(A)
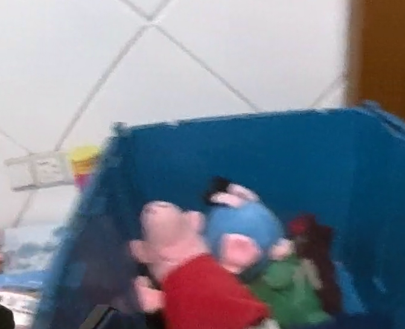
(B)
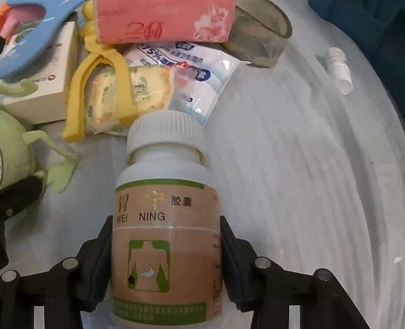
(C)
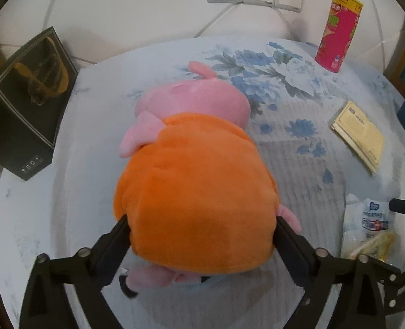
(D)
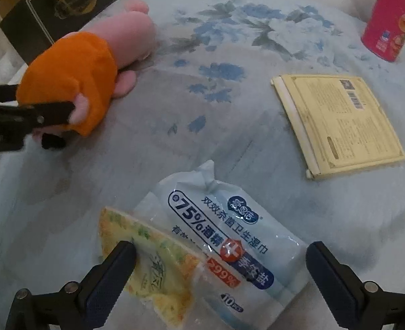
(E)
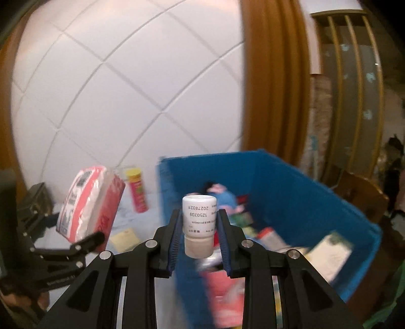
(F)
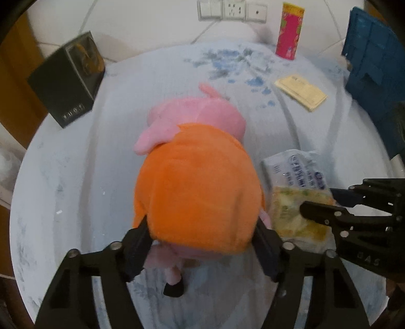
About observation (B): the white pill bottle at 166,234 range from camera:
7.9 centimetres.
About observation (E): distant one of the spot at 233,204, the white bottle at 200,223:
The spot at 233,204.
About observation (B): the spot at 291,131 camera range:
16.0 centimetres.
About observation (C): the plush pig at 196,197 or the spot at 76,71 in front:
The plush pig at 196,197.
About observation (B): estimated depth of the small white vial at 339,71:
17.2 centimetres.
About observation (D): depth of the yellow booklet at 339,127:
13.1 centimetres.
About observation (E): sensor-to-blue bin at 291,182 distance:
43.4 centimetres.
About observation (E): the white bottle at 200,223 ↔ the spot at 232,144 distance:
83.3 centimetres.
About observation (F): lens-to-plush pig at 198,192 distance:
8.4 centimetres.
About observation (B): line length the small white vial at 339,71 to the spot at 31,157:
27.8 centimetres.
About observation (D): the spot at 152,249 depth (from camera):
9.8 centimetres.
